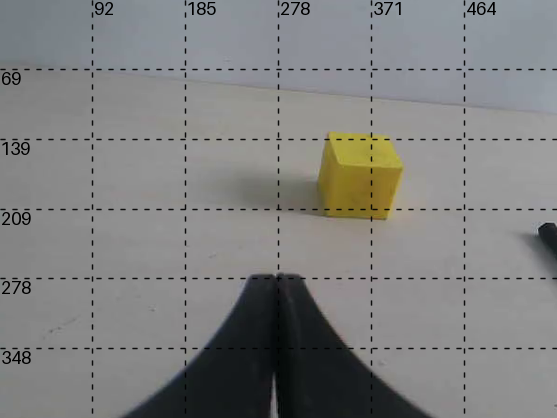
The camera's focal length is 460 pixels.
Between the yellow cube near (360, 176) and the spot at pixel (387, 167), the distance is 2.4 cm.
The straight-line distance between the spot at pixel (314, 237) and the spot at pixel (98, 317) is 18.2 cm.
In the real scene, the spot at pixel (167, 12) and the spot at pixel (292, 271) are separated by 38.8 cm, point to point.
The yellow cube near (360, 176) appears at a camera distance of 40.0 cm.
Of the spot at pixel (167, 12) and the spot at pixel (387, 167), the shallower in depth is the spot at pixel (387, 167).
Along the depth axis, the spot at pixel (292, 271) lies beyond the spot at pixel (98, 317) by 5.2 cm.
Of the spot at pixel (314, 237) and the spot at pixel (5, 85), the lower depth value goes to the spot at pixel (314, 237).
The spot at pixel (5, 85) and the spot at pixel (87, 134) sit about 17.4 cm from each other.
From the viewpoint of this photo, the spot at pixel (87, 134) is 50.3 cm away.
